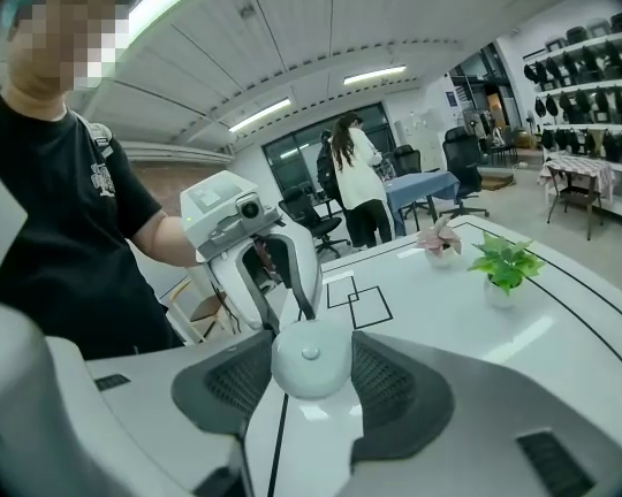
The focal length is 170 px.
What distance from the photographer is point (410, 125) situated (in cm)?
339.8

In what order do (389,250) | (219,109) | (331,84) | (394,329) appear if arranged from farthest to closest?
(331,84) → (219,109) → (389,250) → (394,329)

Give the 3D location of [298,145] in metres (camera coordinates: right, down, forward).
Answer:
(-0.341, -2.852, 4.376)

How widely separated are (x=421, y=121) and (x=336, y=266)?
5069 mm

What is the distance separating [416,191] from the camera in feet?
4.38

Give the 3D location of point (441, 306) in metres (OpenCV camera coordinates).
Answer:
(0.211, 0.095, 0.234)

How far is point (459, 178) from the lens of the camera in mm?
1595

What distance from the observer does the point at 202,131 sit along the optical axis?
245.9 centimetres

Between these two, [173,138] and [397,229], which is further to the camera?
[173,138]

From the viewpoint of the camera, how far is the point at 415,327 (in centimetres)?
22.8

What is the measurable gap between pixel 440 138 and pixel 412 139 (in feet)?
2.69

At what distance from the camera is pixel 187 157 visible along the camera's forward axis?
2.62m

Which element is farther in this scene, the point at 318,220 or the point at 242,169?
the point at 242,169

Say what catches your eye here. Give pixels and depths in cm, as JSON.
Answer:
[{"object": "round white tape measure", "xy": [312, 359], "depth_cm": 10.2}]

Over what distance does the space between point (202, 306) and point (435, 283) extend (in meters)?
1.86

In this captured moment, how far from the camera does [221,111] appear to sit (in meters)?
2.28

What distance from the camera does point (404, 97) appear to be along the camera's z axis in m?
3.32

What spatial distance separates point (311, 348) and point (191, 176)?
4210 millimetres
